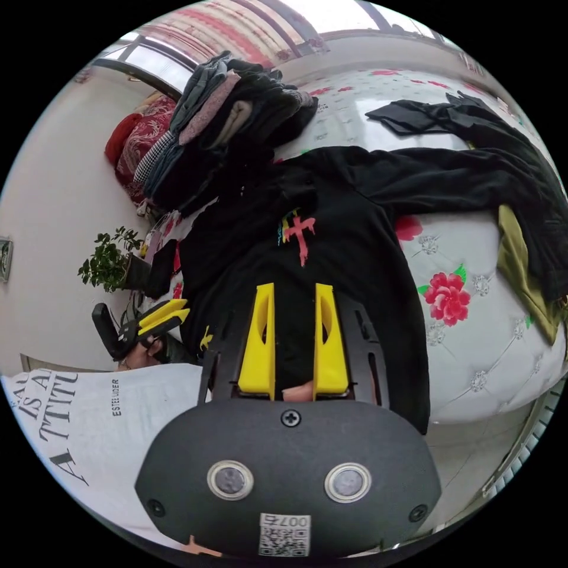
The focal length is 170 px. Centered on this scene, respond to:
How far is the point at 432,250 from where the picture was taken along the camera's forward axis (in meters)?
0.19

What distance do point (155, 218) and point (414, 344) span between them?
1.46 meters

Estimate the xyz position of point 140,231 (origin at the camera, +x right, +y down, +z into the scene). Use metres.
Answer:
(-1.121, -0.451, 0.943)

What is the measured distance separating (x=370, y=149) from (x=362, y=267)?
31.7cm

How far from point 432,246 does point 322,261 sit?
188 mm

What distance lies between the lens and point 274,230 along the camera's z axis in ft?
1.14

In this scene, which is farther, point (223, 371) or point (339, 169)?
point (339, 169)

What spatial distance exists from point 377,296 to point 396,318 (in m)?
0.04

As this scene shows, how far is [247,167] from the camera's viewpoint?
46.0 centimetres

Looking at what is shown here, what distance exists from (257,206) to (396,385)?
0.45 metres

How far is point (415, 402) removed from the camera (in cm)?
15.0

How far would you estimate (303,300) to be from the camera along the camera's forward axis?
0.28 meters

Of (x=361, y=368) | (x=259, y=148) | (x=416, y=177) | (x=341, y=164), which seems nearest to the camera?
(x=361, y=368)

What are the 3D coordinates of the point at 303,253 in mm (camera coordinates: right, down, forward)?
(32, -66, 298)

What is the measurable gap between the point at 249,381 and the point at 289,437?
0.03m

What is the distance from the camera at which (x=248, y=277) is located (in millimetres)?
352

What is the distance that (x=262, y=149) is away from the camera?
406mm

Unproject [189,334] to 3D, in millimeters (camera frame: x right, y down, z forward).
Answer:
(-268, 125, 408)

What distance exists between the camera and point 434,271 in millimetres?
187

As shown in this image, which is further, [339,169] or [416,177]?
[339,169]

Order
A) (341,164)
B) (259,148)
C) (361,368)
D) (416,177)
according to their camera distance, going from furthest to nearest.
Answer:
(259,148) → (341,164) → (416,177) → (361,368)

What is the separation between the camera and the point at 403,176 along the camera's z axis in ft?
0.72

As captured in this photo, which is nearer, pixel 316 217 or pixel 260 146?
pixel 316 217
